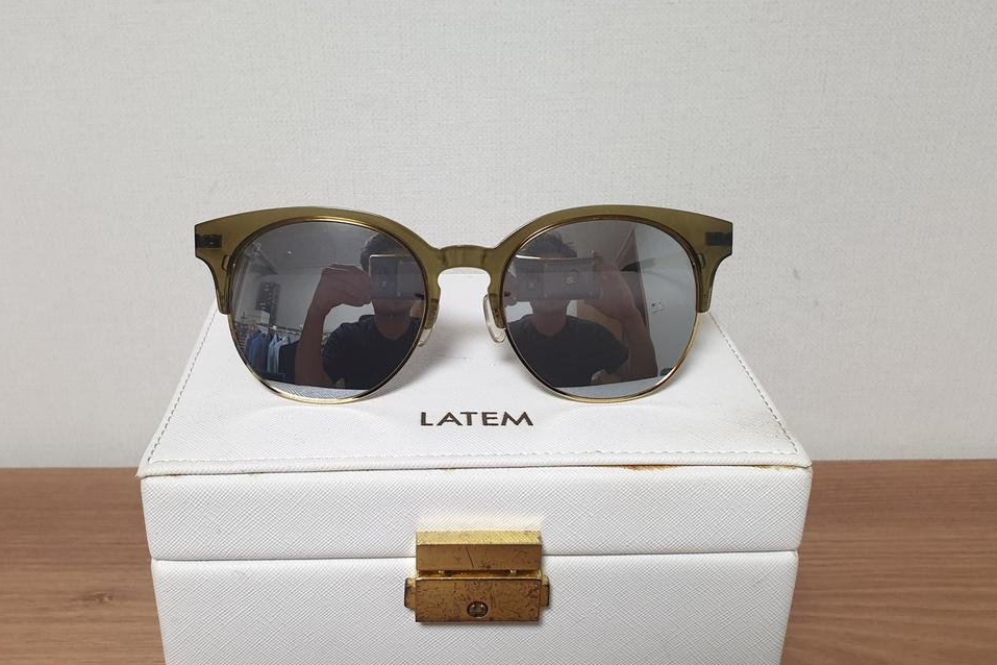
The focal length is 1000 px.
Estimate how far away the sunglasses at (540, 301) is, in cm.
34.2
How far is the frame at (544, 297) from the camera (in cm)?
34.2
